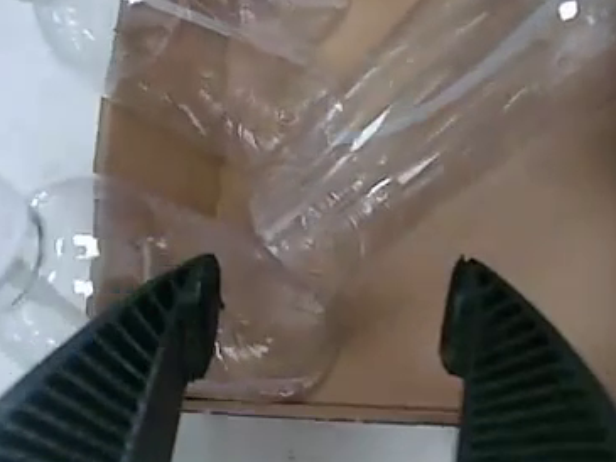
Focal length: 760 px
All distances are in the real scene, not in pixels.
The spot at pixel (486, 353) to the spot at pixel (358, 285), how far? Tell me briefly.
Roughly 110 millimetres in a straight line.
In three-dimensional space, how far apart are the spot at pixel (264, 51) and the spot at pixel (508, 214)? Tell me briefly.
~88 millimetres
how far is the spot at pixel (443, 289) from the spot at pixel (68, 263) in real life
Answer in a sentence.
My estimate is 104 millimetres.
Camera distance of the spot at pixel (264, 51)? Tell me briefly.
231 millimetres.
